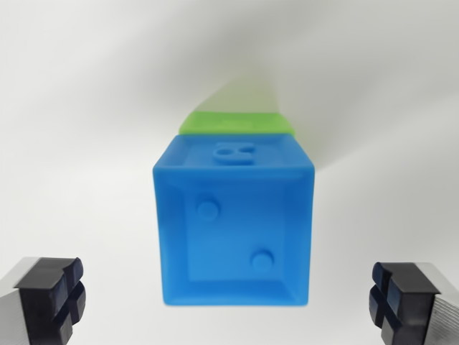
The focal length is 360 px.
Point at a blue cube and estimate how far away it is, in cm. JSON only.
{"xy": [234, 193], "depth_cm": 12.4}
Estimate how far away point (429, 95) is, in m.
0.214
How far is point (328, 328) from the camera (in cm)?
26.6
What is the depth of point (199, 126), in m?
0.181
